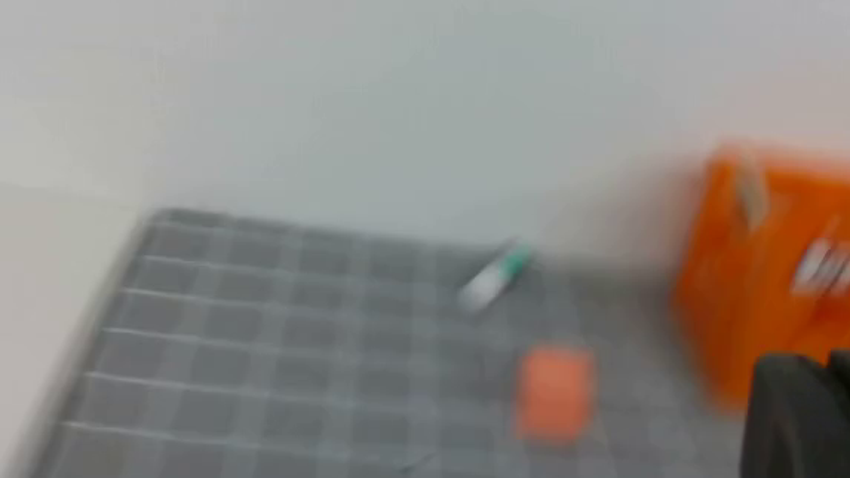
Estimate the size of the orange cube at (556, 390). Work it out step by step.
True size ~ 5.4 cm
Edges: (554, 440), (558, 348)
Apparent size = sqrt((558 - 554)**2 + (440 - 348)**2) = 92 px
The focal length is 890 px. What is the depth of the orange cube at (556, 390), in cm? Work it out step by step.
Distance from the camera = focal length * true size / apparent size = 890 * 5.4 / 92 = 52.2 cm
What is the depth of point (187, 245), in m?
0.655
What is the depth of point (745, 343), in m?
0.558
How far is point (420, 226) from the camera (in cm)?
69.1
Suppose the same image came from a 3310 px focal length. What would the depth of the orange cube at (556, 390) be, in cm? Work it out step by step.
Distance from the camera = focal length * true size / apparent size = 3310 * 5.4 / 92 = 194.3 cm
